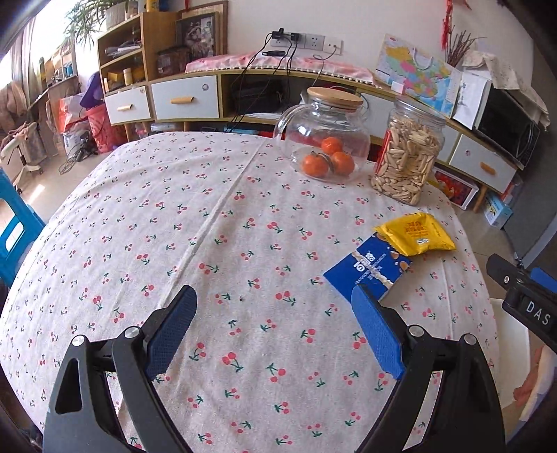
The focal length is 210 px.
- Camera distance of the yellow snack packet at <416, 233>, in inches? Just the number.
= 9.3
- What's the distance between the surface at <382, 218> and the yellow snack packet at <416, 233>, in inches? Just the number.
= 2.1
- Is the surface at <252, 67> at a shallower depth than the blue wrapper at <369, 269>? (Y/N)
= N
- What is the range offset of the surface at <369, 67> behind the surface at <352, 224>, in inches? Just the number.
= 17.9
